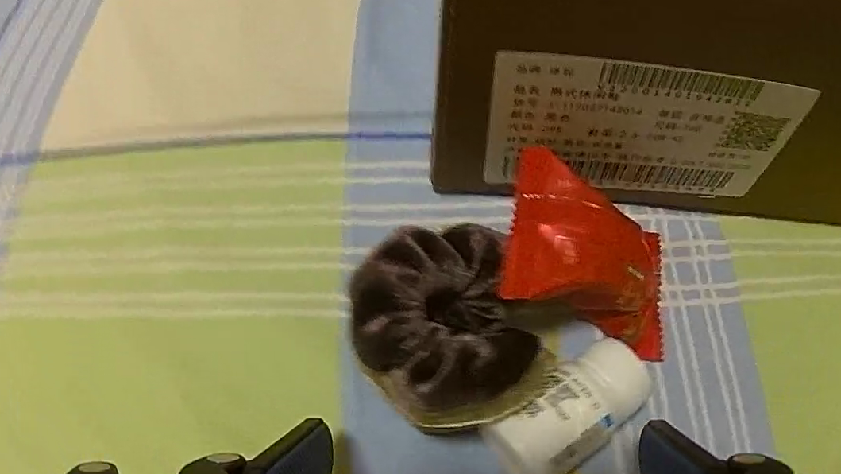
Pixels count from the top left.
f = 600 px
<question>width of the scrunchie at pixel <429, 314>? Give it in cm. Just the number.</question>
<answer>4.2</answer>
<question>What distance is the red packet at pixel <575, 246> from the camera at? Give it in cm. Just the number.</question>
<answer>17.0</answer>
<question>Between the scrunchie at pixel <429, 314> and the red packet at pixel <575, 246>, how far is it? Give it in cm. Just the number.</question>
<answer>4.6</answer>
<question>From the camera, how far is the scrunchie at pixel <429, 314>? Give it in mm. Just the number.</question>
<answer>159</answer>
